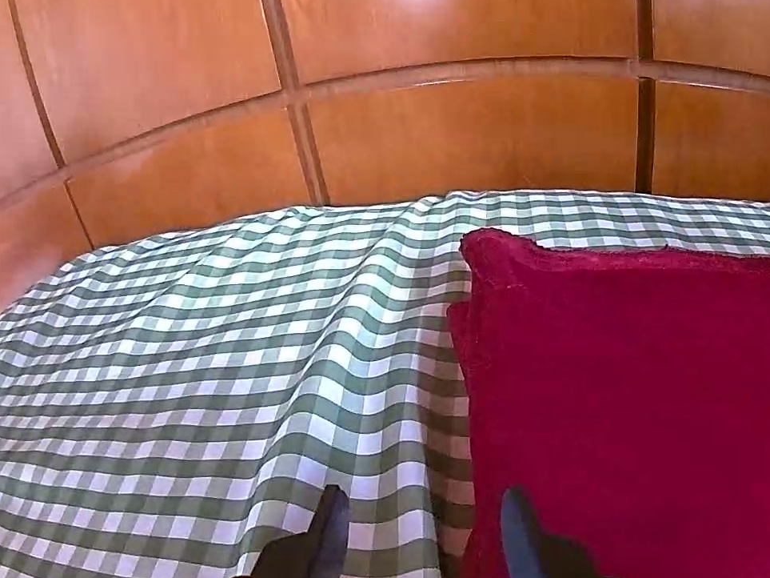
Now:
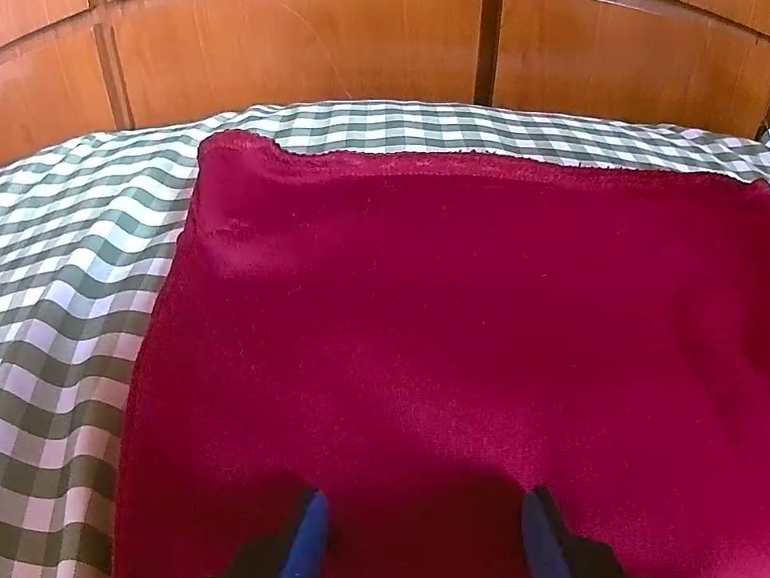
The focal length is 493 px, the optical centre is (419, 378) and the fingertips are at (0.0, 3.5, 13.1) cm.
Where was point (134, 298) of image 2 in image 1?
[412, 360]
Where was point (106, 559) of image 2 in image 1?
[447, 570]
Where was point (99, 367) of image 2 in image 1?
[410, 413]
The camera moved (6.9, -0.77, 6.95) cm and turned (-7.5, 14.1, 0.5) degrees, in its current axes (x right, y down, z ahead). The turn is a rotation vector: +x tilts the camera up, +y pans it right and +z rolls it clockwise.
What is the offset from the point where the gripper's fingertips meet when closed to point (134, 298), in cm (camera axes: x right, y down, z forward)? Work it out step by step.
Same point in image 1: (412, 360)
Lens distortion: too large to triangulate
Estimated depth ≈ 22.2 cm
Right of the camera ≈ -14.7 cm
Down from the camera ≈ -4.1 cm
Offset = (right, down, depth) - fingertips = (-14.7, -4.1, 22.2) - (0.0, 3.5, 13.1) = (-14.7, -7.6, 9.1) cm
Would closing now pinch that exact spot? no
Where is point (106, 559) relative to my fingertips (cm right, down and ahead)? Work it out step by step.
Same point in image 1: (447, 570)
Lens distortion: too large to triangulate
Estimated depth ≈ 13.8 cm
Right of the camera ≈ -10.9 cm
Down from the camera ≈ 6.3 cm
Offset = (right, down, depth) - fingertips = (-10.9, 6.3, 13.8) - (0.0, 3.5, 13.1) = (-10.9, 2.8, 0.7) cm
Would closing now pinch that exact spot? no
